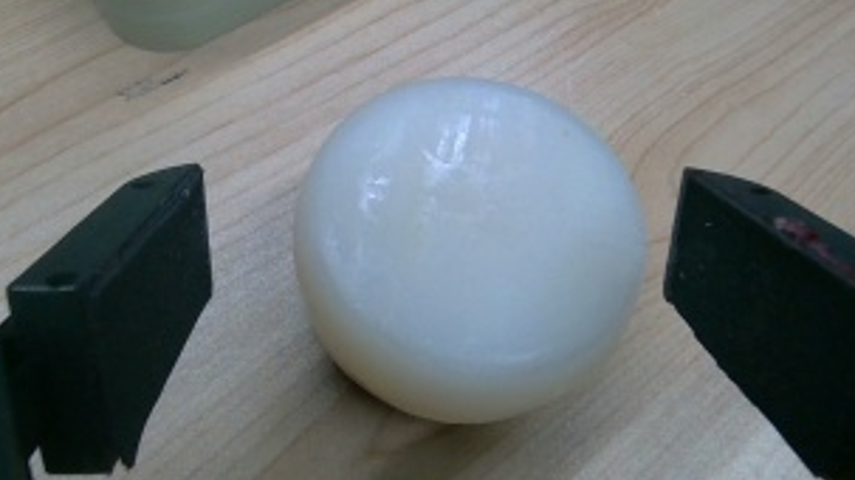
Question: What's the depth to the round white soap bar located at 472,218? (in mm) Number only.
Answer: 109

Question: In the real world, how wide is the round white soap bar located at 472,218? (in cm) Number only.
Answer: 6.3

